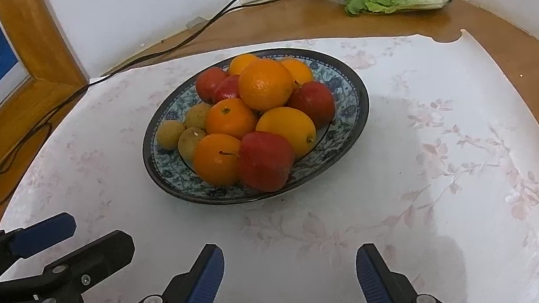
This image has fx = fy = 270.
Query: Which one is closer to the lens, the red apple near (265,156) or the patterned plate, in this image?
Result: The red apple.
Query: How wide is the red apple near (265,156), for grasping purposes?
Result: 2.7 cm.
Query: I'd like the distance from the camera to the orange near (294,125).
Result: 15.3 cm.
